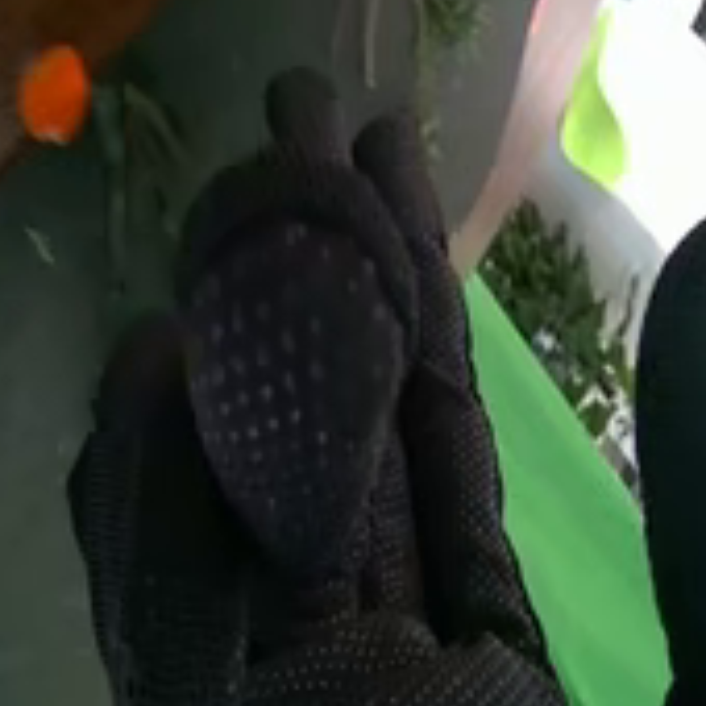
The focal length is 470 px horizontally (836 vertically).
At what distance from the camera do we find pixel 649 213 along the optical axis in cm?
267.9

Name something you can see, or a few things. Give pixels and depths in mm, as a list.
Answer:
- orange marker (51, 93): 95 mm

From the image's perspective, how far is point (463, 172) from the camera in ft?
1.20

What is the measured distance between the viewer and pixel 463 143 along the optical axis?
1.101 feet

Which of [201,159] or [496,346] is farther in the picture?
[496,346]

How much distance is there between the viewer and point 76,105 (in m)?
0.10

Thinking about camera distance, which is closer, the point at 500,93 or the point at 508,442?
the point at 500,93

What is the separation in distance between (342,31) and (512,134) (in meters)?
0.33

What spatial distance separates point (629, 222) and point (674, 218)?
0.694ft

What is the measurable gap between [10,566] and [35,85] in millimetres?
92

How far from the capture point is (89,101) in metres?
0.10

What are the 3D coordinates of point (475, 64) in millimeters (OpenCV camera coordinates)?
(74, -99, 291)

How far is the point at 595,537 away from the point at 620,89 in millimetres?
1915

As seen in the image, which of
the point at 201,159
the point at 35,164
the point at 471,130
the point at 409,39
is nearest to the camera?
the point at 35,164

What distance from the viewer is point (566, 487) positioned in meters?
1.37

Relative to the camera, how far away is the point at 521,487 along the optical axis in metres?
1.37

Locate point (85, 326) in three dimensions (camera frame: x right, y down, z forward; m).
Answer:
(-0.074, -0.004, 0.125)

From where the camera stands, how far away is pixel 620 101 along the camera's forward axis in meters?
2.65
